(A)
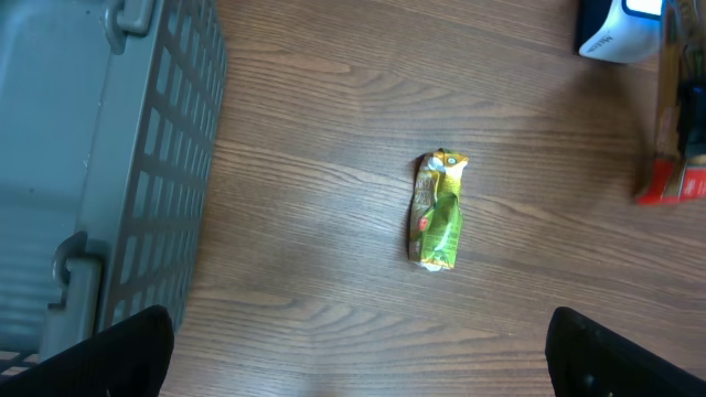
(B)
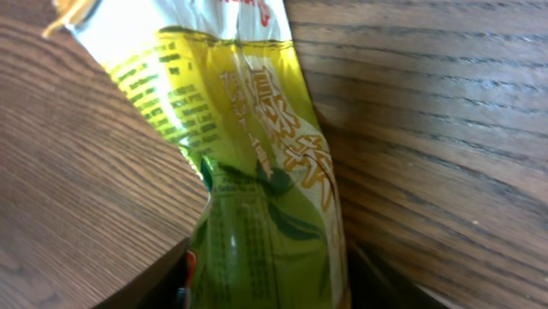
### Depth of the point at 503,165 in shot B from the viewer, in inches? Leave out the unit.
3.2

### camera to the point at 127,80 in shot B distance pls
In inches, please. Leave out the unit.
2.8

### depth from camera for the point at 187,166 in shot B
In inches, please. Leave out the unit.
5.0

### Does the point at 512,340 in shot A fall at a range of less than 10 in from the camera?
no

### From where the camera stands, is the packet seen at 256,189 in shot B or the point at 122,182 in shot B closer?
packet seen at 256,189 in shot B

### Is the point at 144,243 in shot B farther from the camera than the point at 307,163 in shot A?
no

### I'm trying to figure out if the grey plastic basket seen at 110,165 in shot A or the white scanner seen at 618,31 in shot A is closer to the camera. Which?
grey plastic basket

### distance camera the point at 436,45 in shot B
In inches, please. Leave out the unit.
3.4

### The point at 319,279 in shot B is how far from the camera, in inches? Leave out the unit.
2.8

